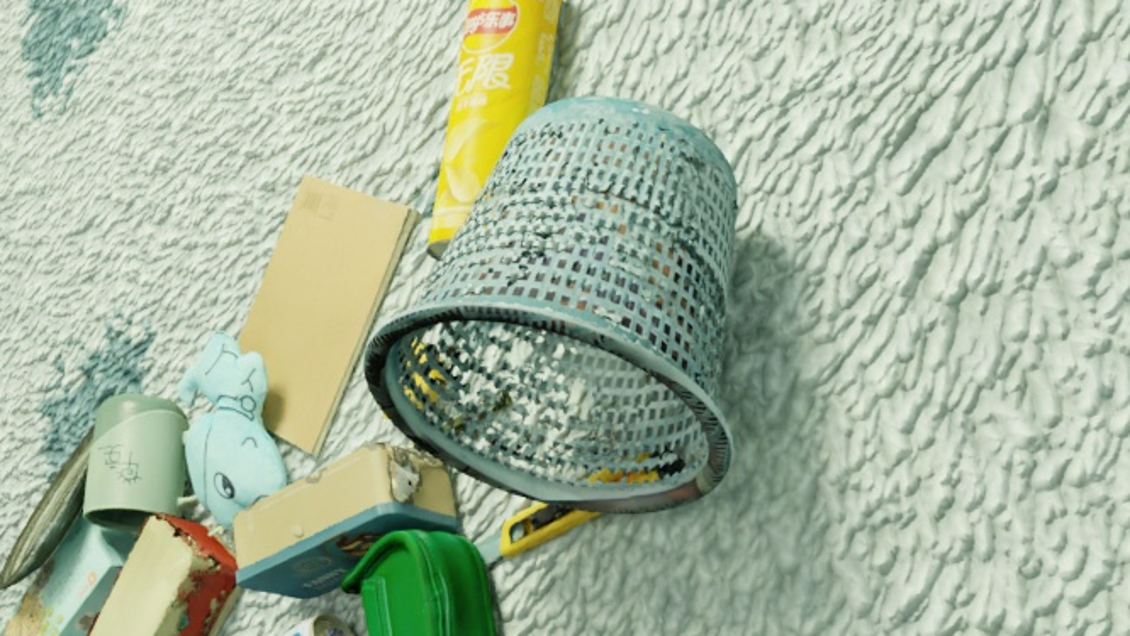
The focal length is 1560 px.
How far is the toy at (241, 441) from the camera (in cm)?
128.7
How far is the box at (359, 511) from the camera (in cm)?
115.9
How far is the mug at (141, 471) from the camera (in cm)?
134.7
